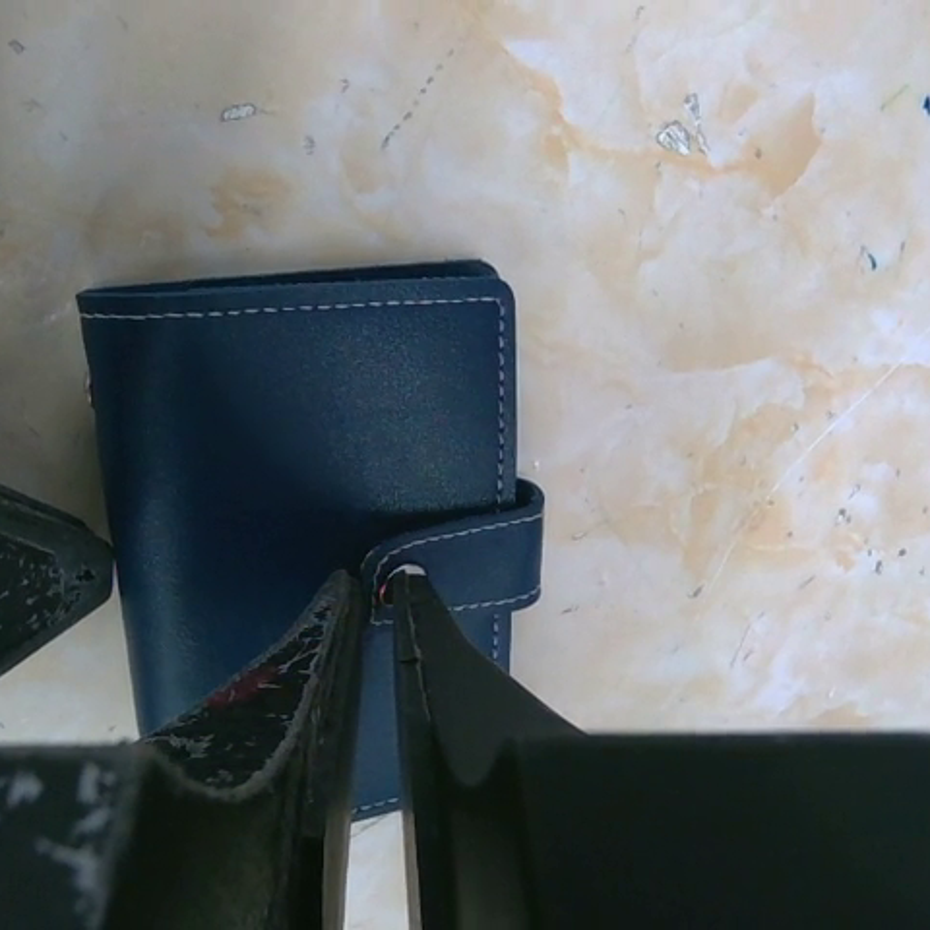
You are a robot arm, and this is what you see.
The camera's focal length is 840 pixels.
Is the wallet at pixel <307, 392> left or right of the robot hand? left
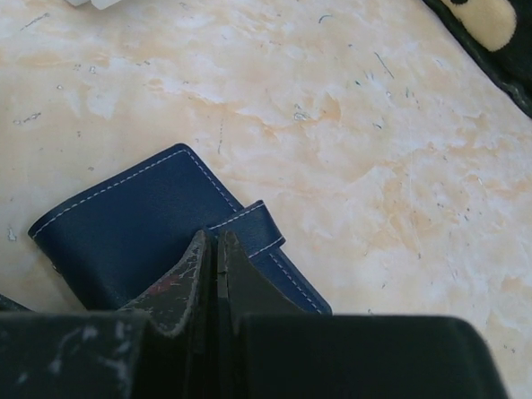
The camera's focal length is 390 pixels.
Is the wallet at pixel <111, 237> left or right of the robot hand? left
